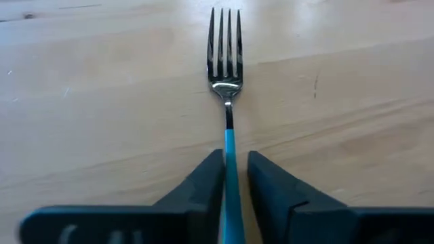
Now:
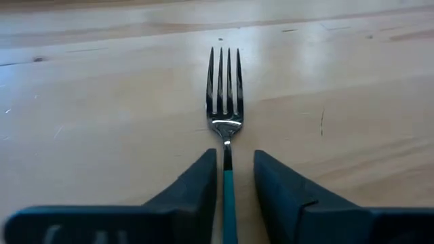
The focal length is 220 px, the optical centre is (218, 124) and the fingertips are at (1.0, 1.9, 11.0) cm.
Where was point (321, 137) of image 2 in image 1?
[314, 99]
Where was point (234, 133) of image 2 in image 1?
[235, 95]
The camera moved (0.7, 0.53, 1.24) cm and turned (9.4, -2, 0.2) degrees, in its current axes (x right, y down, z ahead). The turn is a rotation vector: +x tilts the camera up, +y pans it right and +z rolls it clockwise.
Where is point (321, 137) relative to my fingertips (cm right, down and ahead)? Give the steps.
Match in image 1: (314, 99)
Lens distortion: small
Without the rotation = (314, 99) rotated by (-9.4, 2, -0.2) degrees = (323, 135)
Parallax in x = 323 − 321 = 2 px, too small to triangulate
Depth ≈ 12.9 cm
Right of the camera = (x − centre x) × depth ÷ focal length = (321 − 218) × 12.9 ÷ 220 = 6.0 cm
Down from the camera = (y − centre y) × depth ÷ focal length = (137 − 124) × 12.9 ÷ 220 = 0.8 cm
From the fingertips = (right, down, depth) − fingertips = (6.0, 0.8, 12.9) − (1.0, 1.9, 11.0) = (5.0, -1.1, 1.9) cm
Between the fingers? no
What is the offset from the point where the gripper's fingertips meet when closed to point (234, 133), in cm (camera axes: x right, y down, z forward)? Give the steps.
Match in image 1: (235, 95)
Lens distortion: small
Without the rotation = (235, 95) rotated by (-9.4, 2, -0.2) degrees = (243, 131)
Parallax in x = 243 − 234 = 9 px, too small to triangulate
Depth ≈ 11.7 cm
Right of the camera = (x − centre x) × depth ÷ focal length = (234 − 218) × 11.7 ÷ 220 = 0.9 cm
Down from the camera = (y − centre y) × depth ÷ focal length = (133 − 124) × 11.7 ÷ 220 = 0.5 cm
From the fingertips = (right, down, depth) − fingertips = (0.9, 0.5, 11.7) − (1.0, 1.9, 11.0) = (-0.1, -1.4, 0.7) cm
Between the fingers? maybe
